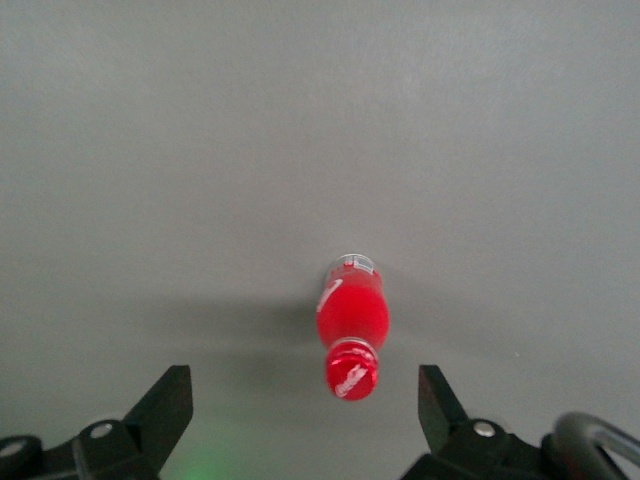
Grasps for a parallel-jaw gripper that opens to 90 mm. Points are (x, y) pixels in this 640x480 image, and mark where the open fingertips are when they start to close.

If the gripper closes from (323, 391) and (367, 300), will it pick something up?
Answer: Yes

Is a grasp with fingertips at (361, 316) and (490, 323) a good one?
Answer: No

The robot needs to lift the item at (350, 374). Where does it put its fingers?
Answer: [[306, 351], [394, 350]]

